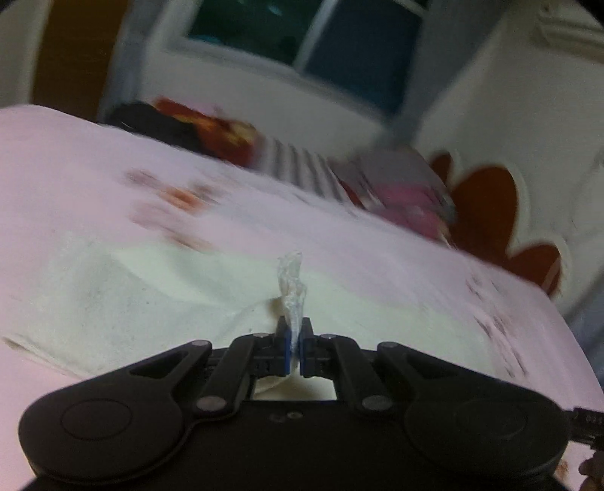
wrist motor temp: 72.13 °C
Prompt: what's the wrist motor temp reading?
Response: The wrist motor temperature reads 72.13 °C.

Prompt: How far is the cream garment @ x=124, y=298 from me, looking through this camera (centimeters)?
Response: 20 cm.

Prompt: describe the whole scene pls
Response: It's a bedroom seen from just above a bed with a pink floral sheet, with a pale cloth spread on it and a black gripper in the foreground. Folded or piled fabrics sit at the far side near a reddish-brown scalloped headboard. Behind them are a white wall, a dark window and grey curtains.

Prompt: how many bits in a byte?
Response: 8 bits

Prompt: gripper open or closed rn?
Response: It looks closed, with its fingertips together in the middle.

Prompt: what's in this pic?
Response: A black gripper in front of a pale cloth lying on a bed with a pink floral sheet.

